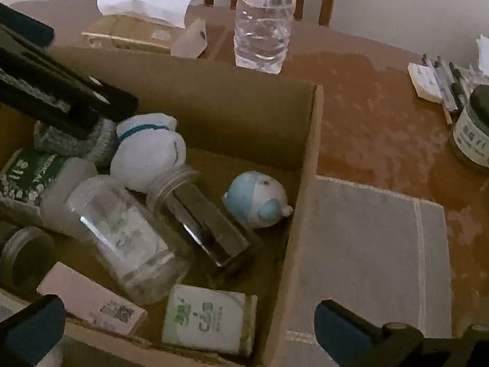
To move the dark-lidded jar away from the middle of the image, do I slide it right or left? Right.
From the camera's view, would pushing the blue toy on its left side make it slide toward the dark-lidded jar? Yes.
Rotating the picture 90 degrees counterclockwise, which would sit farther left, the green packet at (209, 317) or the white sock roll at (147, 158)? The white sock roll.
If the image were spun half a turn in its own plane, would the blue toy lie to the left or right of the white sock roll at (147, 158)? Left.
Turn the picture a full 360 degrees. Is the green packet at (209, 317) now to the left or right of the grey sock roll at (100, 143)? Right.
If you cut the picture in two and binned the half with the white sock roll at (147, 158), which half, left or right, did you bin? Left.
